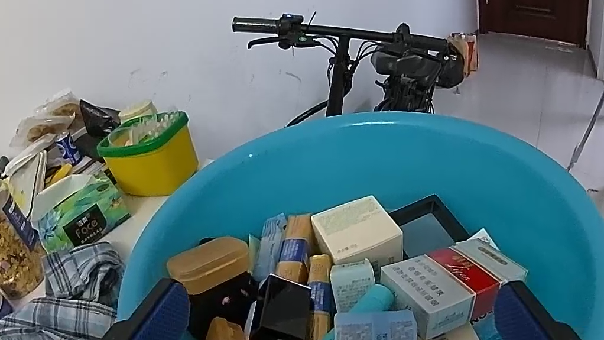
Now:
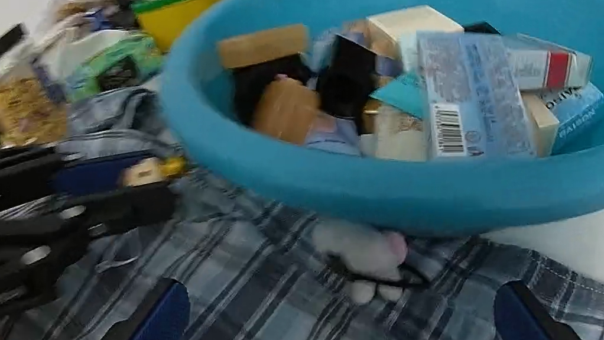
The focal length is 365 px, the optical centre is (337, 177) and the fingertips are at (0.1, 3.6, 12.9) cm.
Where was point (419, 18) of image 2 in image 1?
[361, 218]
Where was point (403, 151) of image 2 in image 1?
out of view
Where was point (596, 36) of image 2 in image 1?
[536, 217]
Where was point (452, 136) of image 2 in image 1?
out of view
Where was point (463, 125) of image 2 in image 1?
out of view
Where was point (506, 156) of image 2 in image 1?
out of view
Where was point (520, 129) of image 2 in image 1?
out of view
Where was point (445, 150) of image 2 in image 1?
out of view
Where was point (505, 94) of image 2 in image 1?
out of view
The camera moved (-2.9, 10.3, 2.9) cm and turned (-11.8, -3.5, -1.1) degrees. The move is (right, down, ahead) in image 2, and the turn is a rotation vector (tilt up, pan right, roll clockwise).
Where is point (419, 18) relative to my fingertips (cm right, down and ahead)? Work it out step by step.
Same point in image 1: (361, 218)
Lens distortion: too large to triangulate
Depth by eye ≈ 27.1 cm
Right of the camera ≈ 6.7 cm
Down from the camera ≈ -13.0 cm
From the fingertips = (right, down, depth) - fingertips = (6.7, -13.0, 27.1) - (0.1, 3.6, 12.9) = (6.6, -16.6, 14.2) cm
Between the fingers? no
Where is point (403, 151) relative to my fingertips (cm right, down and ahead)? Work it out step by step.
Same point in image 1: out of view, so can't triangulate
Depth by eye ≈ 15.6 cm
Right of the camera = (x - centre x) · depth / focal length = (403 - 337) · 15.6 / 365 = 2.8 cm
Down from the camera = (y - centre y) · depth / focal length = (151 - 177) · 15.6 / 365 = -1.1 cm
From the fingertips = (right, down, depth) - fingertips = (2.8, -1.1, 15.6) - (0.1, 3.6, 12.9) = (2.7, -4.7, 2.7) cm
Between the fingers? no
